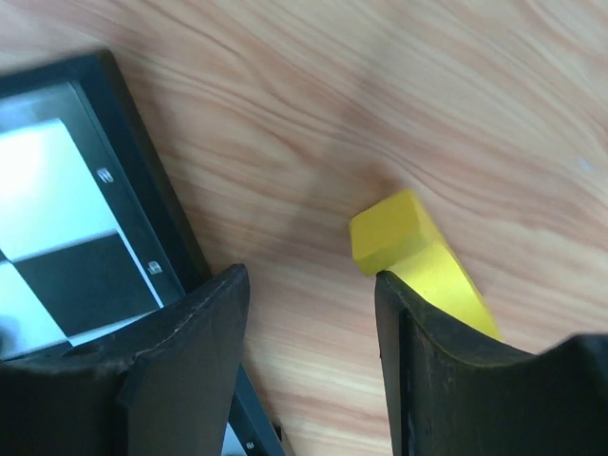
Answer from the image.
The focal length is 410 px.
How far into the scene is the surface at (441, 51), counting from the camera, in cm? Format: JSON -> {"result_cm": 13}
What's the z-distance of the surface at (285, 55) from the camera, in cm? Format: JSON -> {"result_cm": 12}
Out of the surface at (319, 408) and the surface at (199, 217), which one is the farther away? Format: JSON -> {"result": "surface at (319, 408)"}
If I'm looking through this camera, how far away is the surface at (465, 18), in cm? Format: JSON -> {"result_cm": 12}
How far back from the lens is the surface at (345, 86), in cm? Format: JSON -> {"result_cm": 13}
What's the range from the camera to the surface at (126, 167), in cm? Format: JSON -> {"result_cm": 12}
